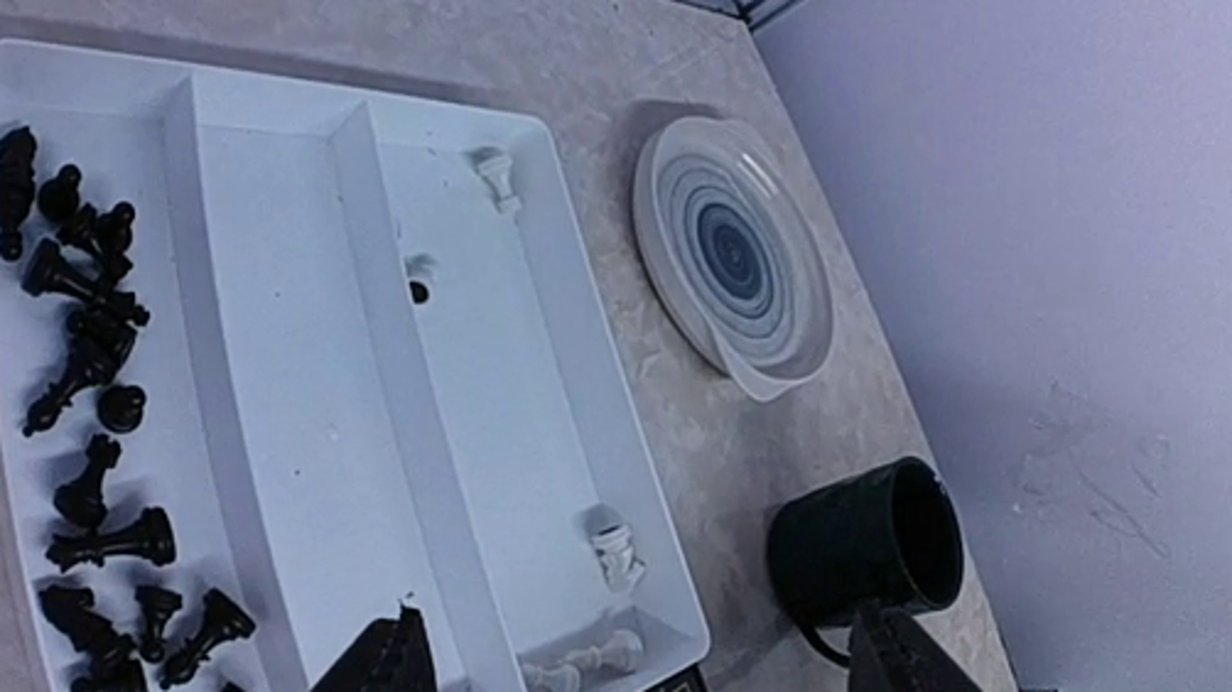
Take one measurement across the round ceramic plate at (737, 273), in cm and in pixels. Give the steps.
Actual span: about 18.1 cm
Edges: (663, 130), (799, 383)
Span in pixels = sqrt((799 - 663)^2 + (383 - 130)^2) = 287 px
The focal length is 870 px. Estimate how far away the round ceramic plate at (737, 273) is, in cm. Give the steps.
Distance from the camera = focal length * actual span / span in pixels = 870 * 18.1 / 287 = 54.9 cm
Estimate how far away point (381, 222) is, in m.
0.339
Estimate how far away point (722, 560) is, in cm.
43.9
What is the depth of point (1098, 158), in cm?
66.3
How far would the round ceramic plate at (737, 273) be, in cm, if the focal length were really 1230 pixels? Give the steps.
Distance from the camera = focal length * actual span / span in pixels = 1230 * 18.1 / 287 = 77.6 cm
